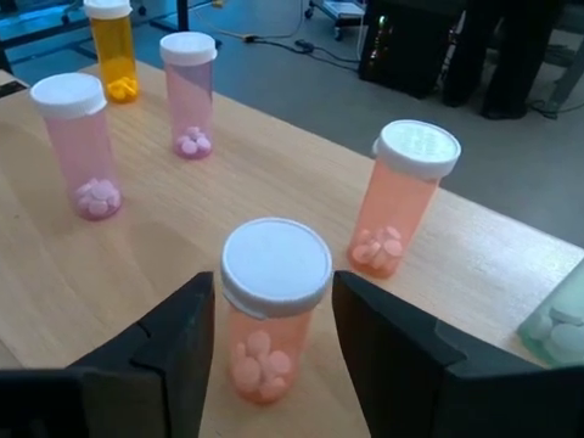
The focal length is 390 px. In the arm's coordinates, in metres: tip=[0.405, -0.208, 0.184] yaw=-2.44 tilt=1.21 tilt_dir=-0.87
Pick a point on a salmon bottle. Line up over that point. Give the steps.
Salmon bottle: at (270, 309)
Going straight down, the gripper lands at: (280, 285)
Gap right in the image ≈ -0.004 m
Gap up in the image ≈ -0.017 m
Image right, in the arm's axes = (cos(yaw), sin(yaw)) = (cos(-2.44), sin(-2.44)) = (-0.764, -0.645)
Image up, in the arm's axes = (-sin(yaw), cos(yaw)) = (0.645, -0.764)
Move = gap right × image right + gap up × image up = -0.004 × (-0.764, -0.645) + (-0.017) × (0.645, -0.764) = (-0.008, 0.016) m
Goal = tip + move = (0.405, -0.208) + (-0.008, 0.016) = (0.397, -0.192) m
Length of the move = √((-0.008)² + 0.016²) = 0.018 m
Lined up already (within 0.02 m)? 0.018 < 0.02, so yes
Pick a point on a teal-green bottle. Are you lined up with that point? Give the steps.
Teal-green bottle: at (576, 319)
Going straight down, the gripper lands at: (280, 285)
Gap right in the image ≈ 0.102 m
Gap up in the image ≈ 0.006 m, after correcting for the viewing angle (in raw pixels, the point is below the landing spot)
Image right, in the arm's axes = (cos(yaw), sin(yaw)) = (cos(-2.44), sin(-2.44)) = (-0.764, -0.645)
Image up, in the arm's axes = (-sin(yaw), cos(yaw)) = (0.645, -0.764)
Move = gap right × image right + gap up × image up = 0.102 × (-0.764, -0.645) + 0.006 × (0.645, -0.764) = (-0.074, -0.070) m
Goal = tip + move = (0.405, -0.208) + (-0.074, -0.070) = (0.331, -0.278) m
Length of the move = √((-0.074)² + (-0.070)²) = 0.102 m
Lined up (within 0.02 m)? 0.102 ≥ 0.02, so no
